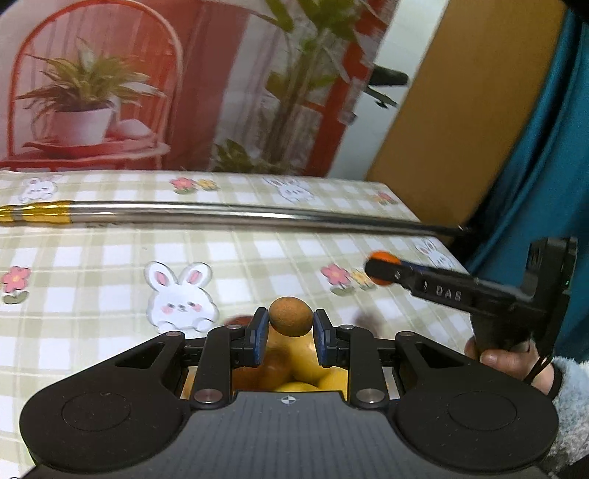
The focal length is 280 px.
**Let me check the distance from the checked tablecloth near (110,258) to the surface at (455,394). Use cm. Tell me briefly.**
Approximately 33.5 cm.

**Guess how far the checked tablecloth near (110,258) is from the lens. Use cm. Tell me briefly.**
Estimated at 27.4 cm.

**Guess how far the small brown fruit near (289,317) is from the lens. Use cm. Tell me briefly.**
14.3 cm or so.

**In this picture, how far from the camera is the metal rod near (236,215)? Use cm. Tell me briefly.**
Approximately 37.5 cm.

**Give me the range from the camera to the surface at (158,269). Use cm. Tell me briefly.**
The depth is 29.0 cm.

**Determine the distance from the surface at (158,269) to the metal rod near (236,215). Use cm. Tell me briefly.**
They're about 13.4 cm apart.

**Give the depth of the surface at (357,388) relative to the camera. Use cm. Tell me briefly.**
Around 6.7 cm.

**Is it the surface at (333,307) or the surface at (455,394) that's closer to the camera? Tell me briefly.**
Should be the surface at (455,394).

